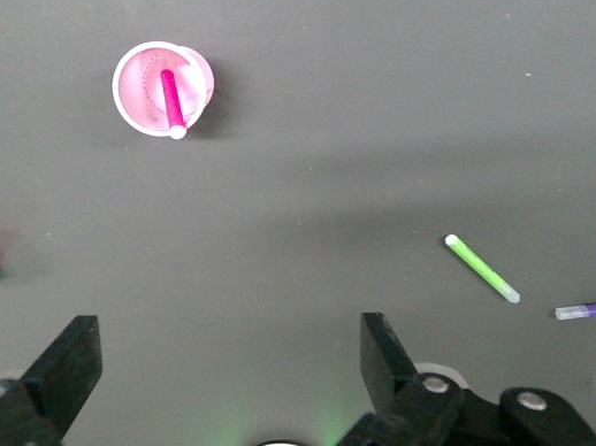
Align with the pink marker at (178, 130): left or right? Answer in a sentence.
The lateral correction needed for the pink marker at (178, 130) is to the left.
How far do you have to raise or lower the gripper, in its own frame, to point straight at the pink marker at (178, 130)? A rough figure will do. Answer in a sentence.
In the tool frame, the vertical correction needed to align with the pink marker at (178, 130) is 8 centimeters up.
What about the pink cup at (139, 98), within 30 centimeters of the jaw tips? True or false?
False.
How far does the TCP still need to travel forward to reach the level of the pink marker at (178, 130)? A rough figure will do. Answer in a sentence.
Along where the gripper points, the separation between its tips and the pink marker at (178, 130) is 27 centimeters.
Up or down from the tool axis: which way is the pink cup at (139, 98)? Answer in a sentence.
For pointing at the pink cup at (139, 98), the required vertical shift in the gripper frame is up.
